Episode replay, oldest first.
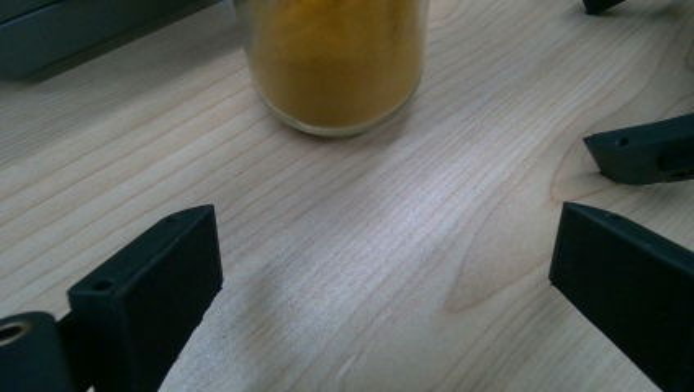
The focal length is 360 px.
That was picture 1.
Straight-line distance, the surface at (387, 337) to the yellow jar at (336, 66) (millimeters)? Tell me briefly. Roughly 127 mm in a straight line.
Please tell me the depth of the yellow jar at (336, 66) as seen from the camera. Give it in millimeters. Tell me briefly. About 167 mm from the camera.
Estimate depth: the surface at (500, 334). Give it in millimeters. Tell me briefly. Roughly 157 mm.
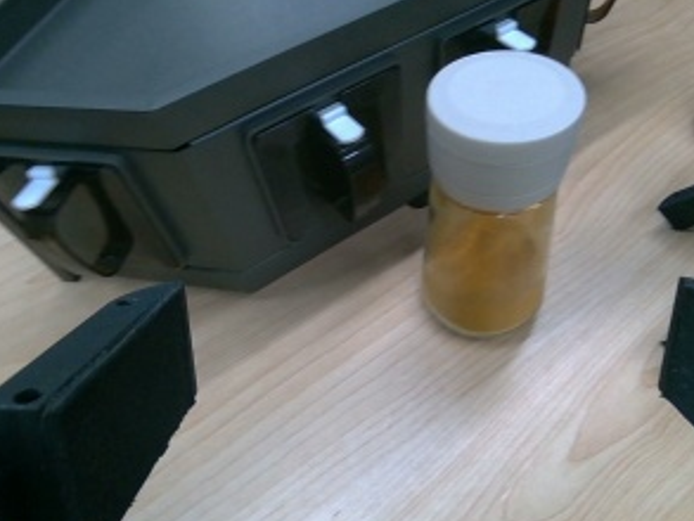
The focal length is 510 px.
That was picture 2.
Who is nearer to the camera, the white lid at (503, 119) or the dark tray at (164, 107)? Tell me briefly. the white lid
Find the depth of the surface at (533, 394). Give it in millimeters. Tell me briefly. Around 252 mm.
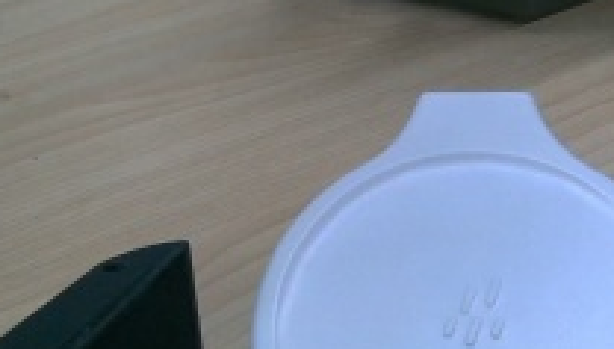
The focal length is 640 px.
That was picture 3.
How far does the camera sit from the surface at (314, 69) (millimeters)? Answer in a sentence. Its depth is about 309 mm.
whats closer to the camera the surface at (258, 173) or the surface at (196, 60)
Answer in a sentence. The surface at (258, 173) is nearer the lens.
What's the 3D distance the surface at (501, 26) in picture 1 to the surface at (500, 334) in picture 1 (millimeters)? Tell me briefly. Approximately 207 mm.
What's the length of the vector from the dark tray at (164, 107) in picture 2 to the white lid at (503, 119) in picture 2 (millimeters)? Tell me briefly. Around 122 mm.
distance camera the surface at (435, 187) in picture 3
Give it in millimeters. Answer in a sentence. I'd estimate 93 mm.
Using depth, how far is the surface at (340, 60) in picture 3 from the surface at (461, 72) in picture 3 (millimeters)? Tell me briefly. Around 58 mm, point to point.
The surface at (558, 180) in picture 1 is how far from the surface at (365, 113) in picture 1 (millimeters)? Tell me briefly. About 112 mm, straight-line.
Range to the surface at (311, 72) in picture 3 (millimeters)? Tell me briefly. Close to 308 mm.
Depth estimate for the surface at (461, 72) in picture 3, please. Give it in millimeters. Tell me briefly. Maybe 292 mm.
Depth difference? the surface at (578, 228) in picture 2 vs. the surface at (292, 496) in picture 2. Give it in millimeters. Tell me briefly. About 76 mm.
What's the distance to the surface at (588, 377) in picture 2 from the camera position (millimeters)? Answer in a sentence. I'd say 254 mm.
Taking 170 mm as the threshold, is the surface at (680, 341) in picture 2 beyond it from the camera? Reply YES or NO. NO
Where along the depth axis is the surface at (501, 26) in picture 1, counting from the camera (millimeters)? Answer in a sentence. That's 249 mm.
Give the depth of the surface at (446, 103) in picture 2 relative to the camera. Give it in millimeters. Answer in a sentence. Its depth is about 175 mm.
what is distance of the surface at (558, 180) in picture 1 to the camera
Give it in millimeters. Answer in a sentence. Its depth is about 192 mm.
